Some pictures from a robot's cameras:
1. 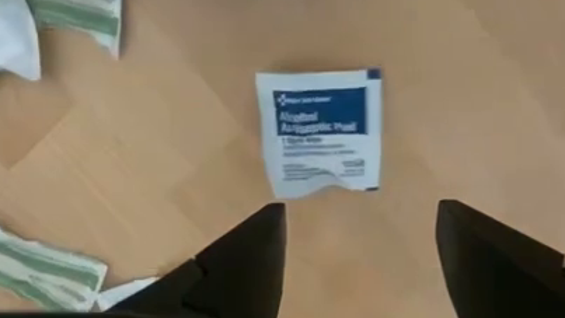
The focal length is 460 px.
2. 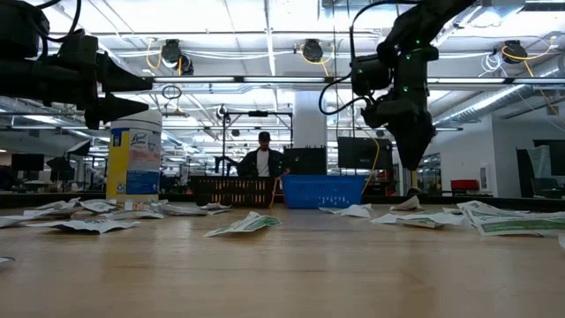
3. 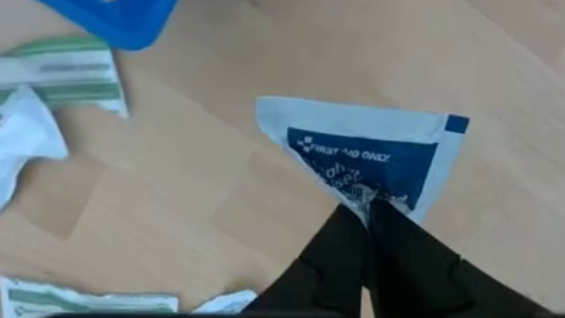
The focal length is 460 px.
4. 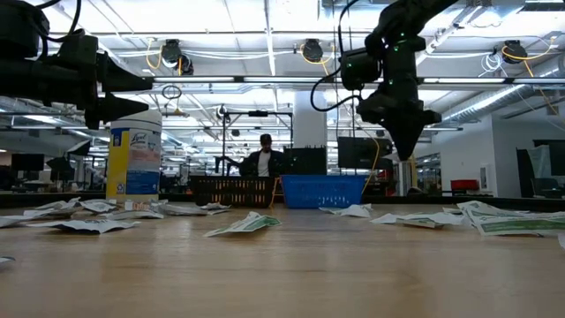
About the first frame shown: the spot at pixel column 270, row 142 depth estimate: 182 millimetres.
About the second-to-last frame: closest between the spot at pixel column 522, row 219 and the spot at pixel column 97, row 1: The spot at pixel column 97, row 1.
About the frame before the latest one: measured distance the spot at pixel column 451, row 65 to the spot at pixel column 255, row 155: 90 millimetres.
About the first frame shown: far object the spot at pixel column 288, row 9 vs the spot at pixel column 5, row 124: The spot at pixel column 5, row 124.
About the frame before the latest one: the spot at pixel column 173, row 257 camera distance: 223 millimetres.
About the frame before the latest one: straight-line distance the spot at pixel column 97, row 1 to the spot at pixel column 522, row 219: 190 millimetres.
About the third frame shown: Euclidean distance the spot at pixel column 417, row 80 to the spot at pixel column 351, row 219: 105 millimetres.
